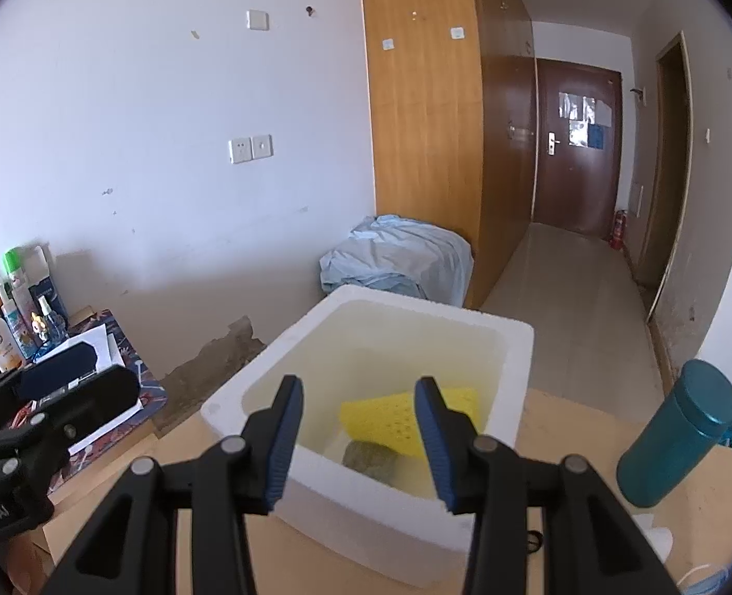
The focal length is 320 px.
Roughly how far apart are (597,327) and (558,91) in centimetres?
268.9

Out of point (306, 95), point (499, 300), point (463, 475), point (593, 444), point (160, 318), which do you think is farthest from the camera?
point (499, 300)

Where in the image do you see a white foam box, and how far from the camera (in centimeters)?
(337,499), 12.1 centimeters

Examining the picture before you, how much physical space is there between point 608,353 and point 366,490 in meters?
1.91

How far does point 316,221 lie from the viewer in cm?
135.1

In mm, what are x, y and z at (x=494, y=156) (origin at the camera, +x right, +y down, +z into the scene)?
(660, -719, 1419)

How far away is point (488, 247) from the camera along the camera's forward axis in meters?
1.68

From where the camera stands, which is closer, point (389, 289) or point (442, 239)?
point (389, 289)

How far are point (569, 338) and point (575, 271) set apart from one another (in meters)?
1.04

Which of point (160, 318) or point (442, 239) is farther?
point (442, 239)

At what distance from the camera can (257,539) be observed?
219mm

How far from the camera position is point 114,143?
58.8 cm

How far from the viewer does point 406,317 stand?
26.3 cm

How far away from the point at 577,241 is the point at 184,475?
3.74 meters

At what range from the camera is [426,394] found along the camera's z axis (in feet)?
0.35

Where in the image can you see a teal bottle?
(679, 442)

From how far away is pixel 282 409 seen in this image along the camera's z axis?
0.10 meters

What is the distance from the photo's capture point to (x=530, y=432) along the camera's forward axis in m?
0.31

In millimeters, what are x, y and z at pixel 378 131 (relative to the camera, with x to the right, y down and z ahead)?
(68, -850, 1472)

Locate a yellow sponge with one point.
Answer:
(384, 416)
